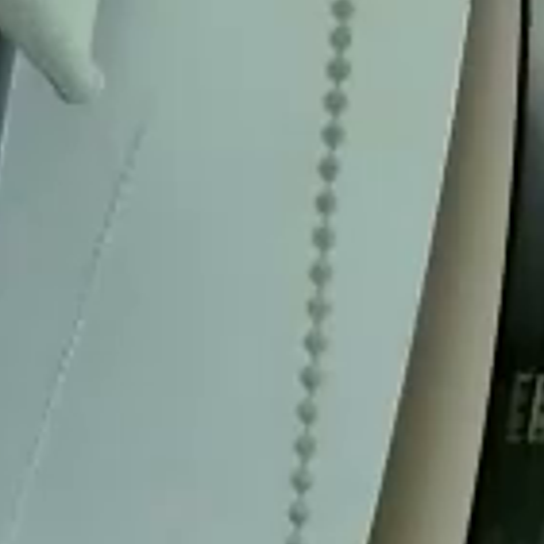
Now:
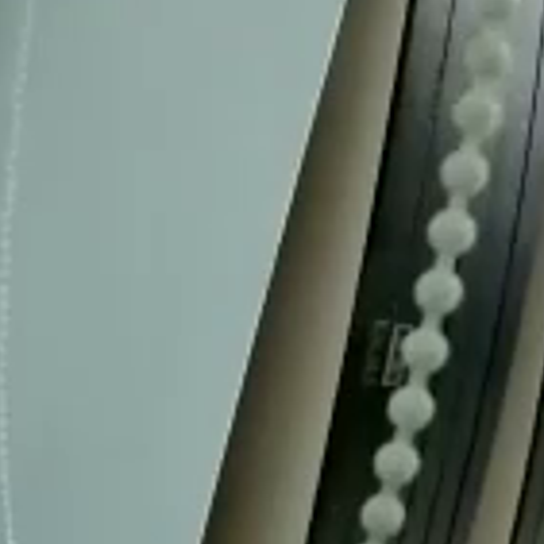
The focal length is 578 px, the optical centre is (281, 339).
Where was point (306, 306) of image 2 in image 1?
[448, 367]
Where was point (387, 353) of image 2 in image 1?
[526, 404]
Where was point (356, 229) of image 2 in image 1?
[493, 285]
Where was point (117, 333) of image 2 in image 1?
[266, 409]
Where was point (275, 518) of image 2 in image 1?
out of view
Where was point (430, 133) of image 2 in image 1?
out of view
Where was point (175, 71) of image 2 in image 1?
[306, 147]
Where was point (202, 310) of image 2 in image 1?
[348, 381]
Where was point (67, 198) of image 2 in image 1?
[211, 280]
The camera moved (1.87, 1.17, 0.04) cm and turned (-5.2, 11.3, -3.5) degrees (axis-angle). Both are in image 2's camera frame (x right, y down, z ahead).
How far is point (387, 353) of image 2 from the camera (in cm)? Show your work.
Match in image 1: (526, 404)
Lens distortion: too large to triangulate
Estimated depth ~ 45.3 cm
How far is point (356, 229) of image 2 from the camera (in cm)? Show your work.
Match in image 1: (493, 285)
Lens distortion: too large to triangulate
Estimated depth ~ 41.9 cm
